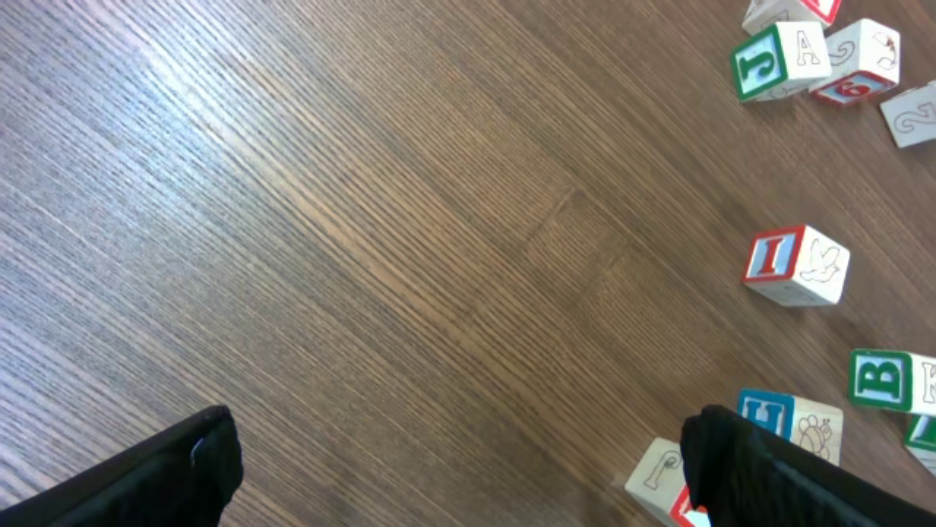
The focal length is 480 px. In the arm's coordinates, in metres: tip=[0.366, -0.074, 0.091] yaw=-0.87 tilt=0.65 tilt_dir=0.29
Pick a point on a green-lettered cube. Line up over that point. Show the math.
Green-lettered cube: pixel (781, 59)
Where the gripper would land: (391, 380)
Gap right in the picture ≈ 0.183 m
Gap up in the picture ≈ 0.155 m
Picture right, in the arm's axes = (cos(yaw), sin(yaw)) = (cos(-0.87), sin(-0.87)) = (0.645, -0.764)
Picture up, in the arm's axes = (-sin(yaw), cos(yaw)) = (0.764, 0.645)
Move = gap right · picture right + gap up · picture up = 0.183 · (0.645, -0.764) + 0.155 · (0.764, 0.645) = (0.236, -0.040) m
Goal = tip + move = (0.366, -0.074) + (0.236, -0.040) = (0.602, -0.114) m
Distance to move = √(0.236² + (-0.040)²) = 0.239 m
Lined up before the move (within 0.02 m)? 0.239 ≥ 0.02, so no
